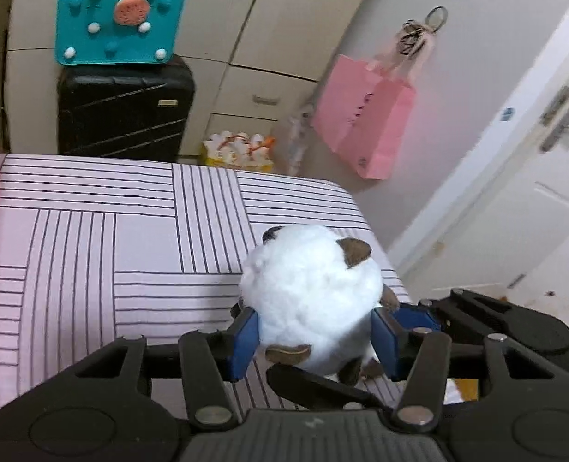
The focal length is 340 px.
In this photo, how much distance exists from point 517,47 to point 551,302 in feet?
4.140

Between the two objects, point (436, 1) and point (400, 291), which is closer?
point (400, 291)

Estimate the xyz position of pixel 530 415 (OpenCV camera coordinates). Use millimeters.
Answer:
(47, 36, 47)

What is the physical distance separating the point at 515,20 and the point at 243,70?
81.2 centimetres

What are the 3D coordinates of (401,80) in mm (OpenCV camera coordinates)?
(293, -388, 789)

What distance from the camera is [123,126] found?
2.513ft

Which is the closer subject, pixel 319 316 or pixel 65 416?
pixel 65 416

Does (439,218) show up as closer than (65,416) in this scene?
No

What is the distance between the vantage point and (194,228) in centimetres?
30.0

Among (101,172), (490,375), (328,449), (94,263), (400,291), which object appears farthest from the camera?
(400,291)

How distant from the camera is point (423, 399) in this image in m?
0.061

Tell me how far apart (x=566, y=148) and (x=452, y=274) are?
22.25 inches

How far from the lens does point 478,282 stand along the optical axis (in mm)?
1209

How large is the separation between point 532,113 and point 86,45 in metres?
1.028

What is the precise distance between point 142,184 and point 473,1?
0.848m

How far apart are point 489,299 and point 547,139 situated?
2.345 ft

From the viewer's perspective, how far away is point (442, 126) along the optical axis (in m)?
0.726

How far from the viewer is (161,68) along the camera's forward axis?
29.87 inches

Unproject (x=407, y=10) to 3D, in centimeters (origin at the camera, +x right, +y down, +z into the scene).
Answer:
(34.7, -65.3, 81.5)

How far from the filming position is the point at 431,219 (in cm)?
81.9

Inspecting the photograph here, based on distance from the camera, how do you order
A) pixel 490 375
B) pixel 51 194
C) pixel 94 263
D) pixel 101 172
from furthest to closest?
pixel 101 172, pixel 51 194, pixel 94 263, pixel 490 375

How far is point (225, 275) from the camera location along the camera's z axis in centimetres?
27.9

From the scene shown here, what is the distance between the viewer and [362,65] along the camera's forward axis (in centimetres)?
86.6
